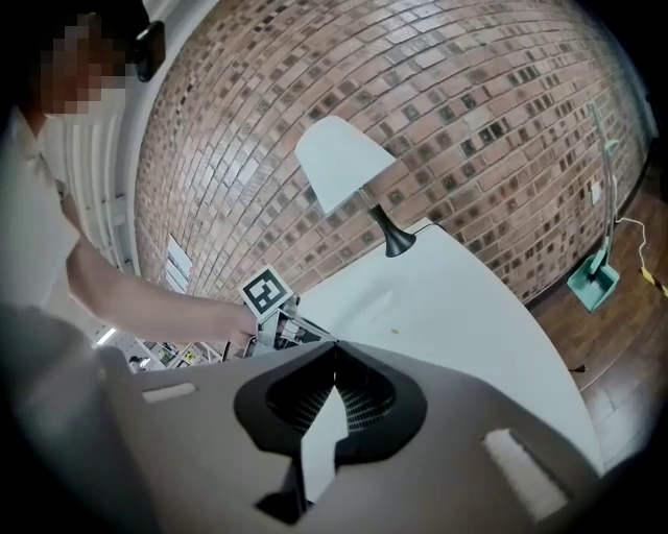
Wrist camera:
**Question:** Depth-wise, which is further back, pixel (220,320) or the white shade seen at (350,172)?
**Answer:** white shade seen at (350,172)

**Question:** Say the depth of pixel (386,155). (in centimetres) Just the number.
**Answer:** 27.8

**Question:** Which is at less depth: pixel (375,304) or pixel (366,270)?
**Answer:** pixel (375,304)

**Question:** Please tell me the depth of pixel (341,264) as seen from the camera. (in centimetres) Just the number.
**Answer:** 62.0

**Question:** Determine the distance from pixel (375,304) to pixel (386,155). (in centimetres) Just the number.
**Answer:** 30.8

